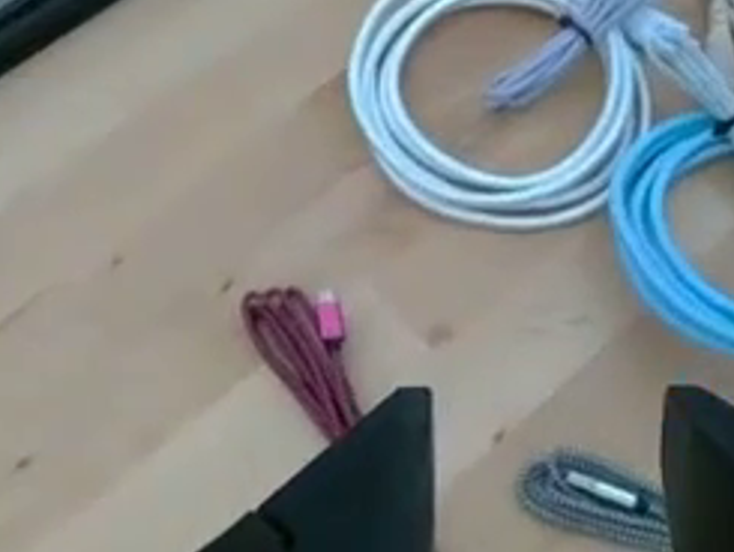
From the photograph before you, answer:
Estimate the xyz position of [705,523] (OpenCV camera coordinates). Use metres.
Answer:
(0.032, 0.023, 0.089)

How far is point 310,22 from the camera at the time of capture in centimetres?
49.9

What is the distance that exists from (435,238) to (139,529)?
17.7 centimetres

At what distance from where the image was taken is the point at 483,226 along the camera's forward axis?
44.5 centimetres

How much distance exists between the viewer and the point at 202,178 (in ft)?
1.533

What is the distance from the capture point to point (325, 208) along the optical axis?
1.493ft

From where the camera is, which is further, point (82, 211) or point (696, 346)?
point (82, 211)

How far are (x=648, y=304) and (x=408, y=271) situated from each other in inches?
4.26

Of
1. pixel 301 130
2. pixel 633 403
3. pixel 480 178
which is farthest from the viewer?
pixel 301 130

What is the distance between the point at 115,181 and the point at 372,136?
0.408 feet

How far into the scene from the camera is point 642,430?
401mm

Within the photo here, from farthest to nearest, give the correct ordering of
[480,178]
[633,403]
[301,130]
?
[301,130], [480,178], [633,403]

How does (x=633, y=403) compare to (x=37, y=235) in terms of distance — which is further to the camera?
(x=37, y=235)

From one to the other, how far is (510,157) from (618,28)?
0.275 feet

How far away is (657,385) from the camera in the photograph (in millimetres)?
408

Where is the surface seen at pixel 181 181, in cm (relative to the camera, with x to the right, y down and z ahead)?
(-8.7, -4.5, 46.7)

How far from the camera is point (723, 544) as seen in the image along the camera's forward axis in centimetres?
8.5

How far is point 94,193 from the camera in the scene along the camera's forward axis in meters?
0.469

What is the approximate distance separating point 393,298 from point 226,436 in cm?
9.3

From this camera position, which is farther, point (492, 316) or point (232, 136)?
point (232, 136)

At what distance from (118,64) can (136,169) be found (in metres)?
0.063

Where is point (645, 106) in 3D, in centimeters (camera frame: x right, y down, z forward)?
(13.5, -8.2, 45.7)

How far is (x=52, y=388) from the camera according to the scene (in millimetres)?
432
